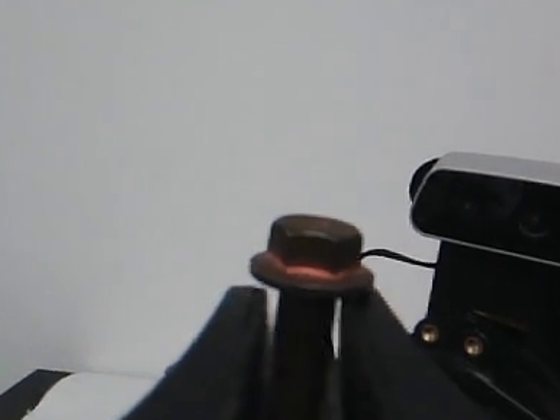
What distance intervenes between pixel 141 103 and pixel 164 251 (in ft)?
0.421

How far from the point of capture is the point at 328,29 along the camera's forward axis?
0.527 m

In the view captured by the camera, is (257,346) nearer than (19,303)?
Yes

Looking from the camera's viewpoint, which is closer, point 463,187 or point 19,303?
point 463,187

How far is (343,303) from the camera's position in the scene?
111 mm

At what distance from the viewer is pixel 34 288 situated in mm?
645

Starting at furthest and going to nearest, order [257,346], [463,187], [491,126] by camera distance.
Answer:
1. [491,126]
2. [463,187]
3. [257,346]

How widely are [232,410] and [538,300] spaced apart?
139mm

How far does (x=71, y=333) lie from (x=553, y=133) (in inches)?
17.29

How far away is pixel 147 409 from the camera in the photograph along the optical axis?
0.082m

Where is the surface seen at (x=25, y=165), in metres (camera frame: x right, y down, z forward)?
(-0.213, -0.038, 0.603)

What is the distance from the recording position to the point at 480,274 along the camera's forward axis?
20.3 centimetres

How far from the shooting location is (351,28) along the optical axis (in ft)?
1.718

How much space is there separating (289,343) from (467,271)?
109 millimetres

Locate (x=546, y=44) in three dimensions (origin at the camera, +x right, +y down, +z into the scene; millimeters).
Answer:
(191, -119, 506)

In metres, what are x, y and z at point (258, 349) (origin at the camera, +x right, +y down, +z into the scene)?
(-0.003, 0.020, 0.104)

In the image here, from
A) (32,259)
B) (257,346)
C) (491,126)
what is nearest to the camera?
(257,346)

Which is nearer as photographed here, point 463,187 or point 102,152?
point 463,187

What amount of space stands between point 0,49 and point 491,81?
15.18 inches

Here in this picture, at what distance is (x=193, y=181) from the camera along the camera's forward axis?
586 mm

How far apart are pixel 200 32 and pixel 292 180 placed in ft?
0.448

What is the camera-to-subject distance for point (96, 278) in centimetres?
63.2

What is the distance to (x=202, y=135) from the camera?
1.872ft
